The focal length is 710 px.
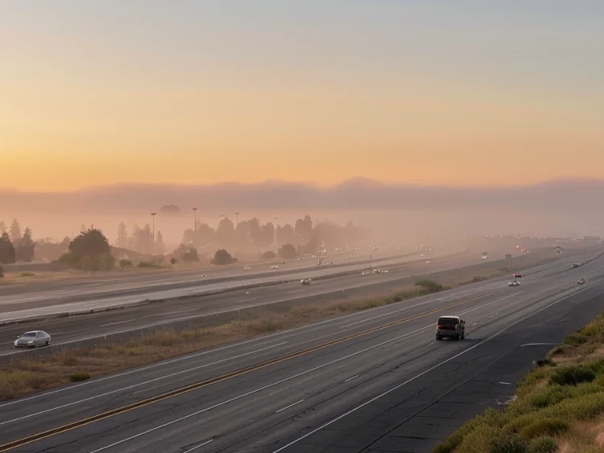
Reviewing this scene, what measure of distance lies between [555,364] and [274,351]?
21315mm

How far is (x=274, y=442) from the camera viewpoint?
1094 inches

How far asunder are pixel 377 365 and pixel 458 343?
1313 centimetres

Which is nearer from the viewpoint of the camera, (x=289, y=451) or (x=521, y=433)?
(x=521, y=433)

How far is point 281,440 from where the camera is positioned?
28009mm

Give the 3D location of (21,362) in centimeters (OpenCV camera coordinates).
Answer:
(-1955, 953, 4994)

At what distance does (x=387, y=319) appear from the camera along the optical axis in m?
76.8

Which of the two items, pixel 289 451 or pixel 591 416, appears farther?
pixel 289 451

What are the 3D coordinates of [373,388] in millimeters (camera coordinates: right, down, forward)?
(3879, 8856, 38801)

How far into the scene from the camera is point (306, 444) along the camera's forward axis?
27.4m

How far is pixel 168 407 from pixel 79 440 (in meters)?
6.81

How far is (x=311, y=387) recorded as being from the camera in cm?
3962

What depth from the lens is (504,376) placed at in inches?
1662

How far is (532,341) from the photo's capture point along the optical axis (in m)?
57.8

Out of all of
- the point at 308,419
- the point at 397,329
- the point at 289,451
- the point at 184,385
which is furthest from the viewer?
the point at 397,329

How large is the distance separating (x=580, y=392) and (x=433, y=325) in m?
43.4

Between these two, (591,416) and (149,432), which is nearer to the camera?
(591,416)

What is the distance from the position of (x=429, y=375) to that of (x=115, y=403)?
18306 mm

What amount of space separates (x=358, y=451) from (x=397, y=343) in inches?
1265

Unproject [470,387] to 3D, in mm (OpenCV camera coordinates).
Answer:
(9178, 8756, 38680)

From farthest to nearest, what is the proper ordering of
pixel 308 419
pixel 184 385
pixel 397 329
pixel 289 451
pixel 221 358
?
pixel 397 329 → pixel 221 358 → pixel 184 385 → pixel 308 419 → pixel 289 451

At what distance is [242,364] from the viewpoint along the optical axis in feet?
159

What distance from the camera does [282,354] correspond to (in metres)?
53.0
